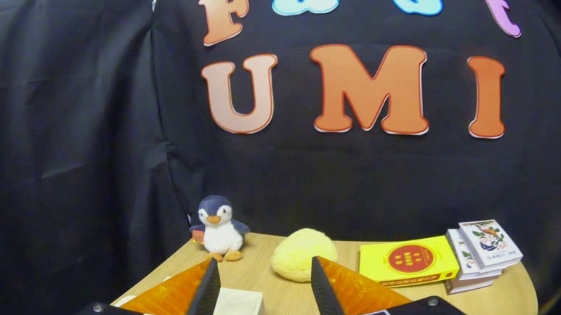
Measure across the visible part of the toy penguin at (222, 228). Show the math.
Actual span ≈ 13.6 cm
Opposite edges: (199, 221), (243, 235)
Span in the image = √((243 - 199)² + (235 - 221)²) = 46 px
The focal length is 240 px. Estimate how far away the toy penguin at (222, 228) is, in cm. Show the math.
Depth = focal length · actual span / span in the image = 240 · 13.6 / 46 = 71.0 cm
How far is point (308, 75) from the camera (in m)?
0.703
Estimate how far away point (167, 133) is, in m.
1.008
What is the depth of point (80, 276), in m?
0.646
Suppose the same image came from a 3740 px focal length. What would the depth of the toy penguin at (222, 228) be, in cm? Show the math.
Depth = focal length · actual span / span in the image = 3740 · 13.6 / 46 = 1105.7 cm
